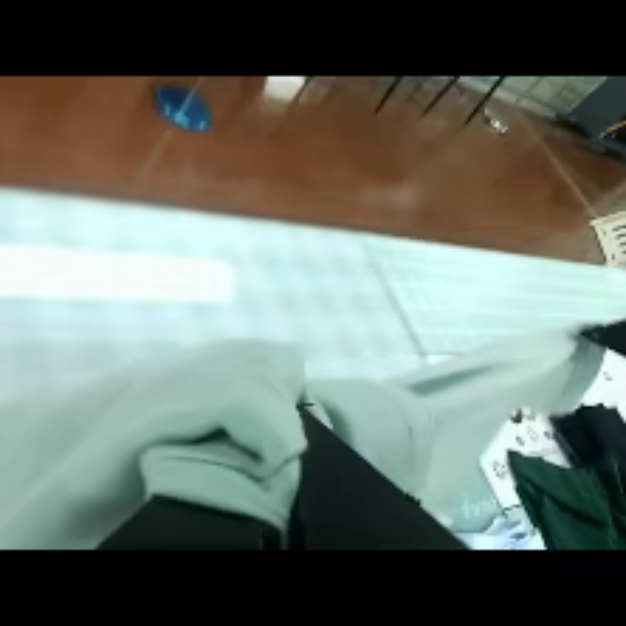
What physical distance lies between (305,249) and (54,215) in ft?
1.29

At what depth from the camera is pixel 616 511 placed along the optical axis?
45.42 inches

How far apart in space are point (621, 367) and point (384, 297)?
782 mm

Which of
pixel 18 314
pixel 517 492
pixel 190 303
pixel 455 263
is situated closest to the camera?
pixel 18 314

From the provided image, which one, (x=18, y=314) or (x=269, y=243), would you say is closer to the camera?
(x=18, y=314)

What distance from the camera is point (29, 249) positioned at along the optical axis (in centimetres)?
73.3

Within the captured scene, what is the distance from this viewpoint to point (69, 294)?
730mm

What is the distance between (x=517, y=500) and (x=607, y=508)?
9.17 inches

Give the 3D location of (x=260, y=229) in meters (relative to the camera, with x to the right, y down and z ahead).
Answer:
(-0.078, -0.124, 1.008)

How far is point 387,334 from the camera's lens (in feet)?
3.44

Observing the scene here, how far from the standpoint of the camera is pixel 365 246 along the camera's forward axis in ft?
3.81

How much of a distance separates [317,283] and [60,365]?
1.446 ft

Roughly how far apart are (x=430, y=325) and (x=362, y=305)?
5.93 inches

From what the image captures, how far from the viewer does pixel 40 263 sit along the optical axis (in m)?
0.73

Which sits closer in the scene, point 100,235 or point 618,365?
point 100,235

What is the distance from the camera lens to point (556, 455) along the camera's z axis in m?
1.17

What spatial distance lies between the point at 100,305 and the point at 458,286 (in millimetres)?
736

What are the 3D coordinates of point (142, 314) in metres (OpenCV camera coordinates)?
(-0.197, 0.002, 0.776)

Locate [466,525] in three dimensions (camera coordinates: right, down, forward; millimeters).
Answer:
(205, 285, 907)

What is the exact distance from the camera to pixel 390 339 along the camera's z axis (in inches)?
41.18

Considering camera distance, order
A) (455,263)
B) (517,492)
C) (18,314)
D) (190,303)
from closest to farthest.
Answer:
(18,314)
(190,303)
(517,492)
(455,263)

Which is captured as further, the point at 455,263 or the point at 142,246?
the point at 455,263

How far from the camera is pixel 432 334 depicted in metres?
1.13
